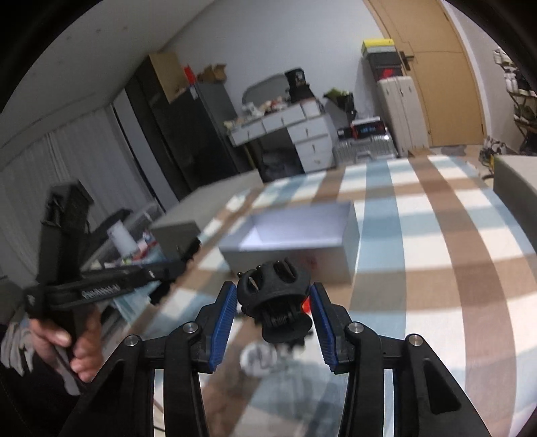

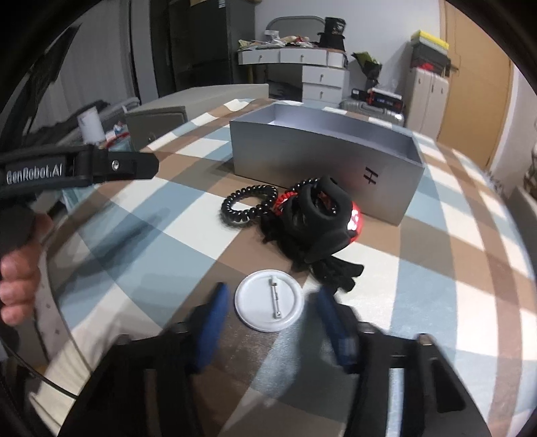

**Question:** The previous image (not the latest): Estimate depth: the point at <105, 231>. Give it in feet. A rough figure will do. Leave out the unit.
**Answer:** 5

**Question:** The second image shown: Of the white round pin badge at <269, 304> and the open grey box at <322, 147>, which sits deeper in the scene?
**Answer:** open grey box

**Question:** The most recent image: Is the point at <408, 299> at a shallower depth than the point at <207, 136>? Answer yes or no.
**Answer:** Yes.

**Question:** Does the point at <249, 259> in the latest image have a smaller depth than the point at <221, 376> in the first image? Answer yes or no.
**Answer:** Yes.

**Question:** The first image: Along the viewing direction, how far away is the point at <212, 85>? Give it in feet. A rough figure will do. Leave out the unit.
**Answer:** 6

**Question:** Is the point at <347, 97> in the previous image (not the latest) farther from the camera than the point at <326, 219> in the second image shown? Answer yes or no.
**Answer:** Yes.

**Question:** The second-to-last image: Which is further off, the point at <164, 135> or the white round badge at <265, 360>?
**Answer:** point at <164, 135>

